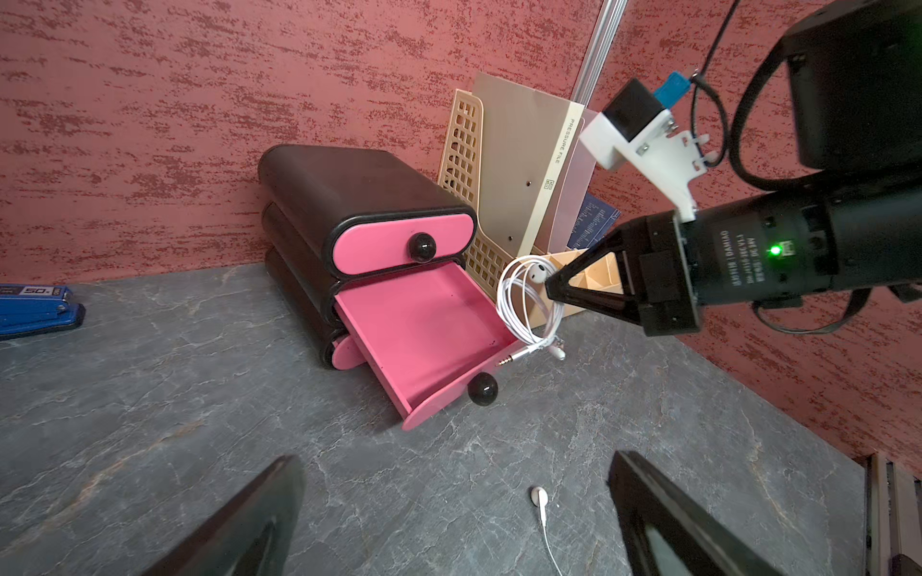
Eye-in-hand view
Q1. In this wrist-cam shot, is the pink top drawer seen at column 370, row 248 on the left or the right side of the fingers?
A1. Left

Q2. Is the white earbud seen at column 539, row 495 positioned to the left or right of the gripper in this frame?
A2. Right

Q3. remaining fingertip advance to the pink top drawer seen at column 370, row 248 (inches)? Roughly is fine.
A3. 9 in

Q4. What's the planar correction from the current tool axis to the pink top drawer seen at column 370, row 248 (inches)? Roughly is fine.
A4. Left: 3 in, then down: 1 in

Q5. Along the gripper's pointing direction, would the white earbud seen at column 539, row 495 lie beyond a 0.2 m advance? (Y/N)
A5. N

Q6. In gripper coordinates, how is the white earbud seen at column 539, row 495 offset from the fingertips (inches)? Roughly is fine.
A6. Right: 3 in, then down: 9 in, then forward: 5 in

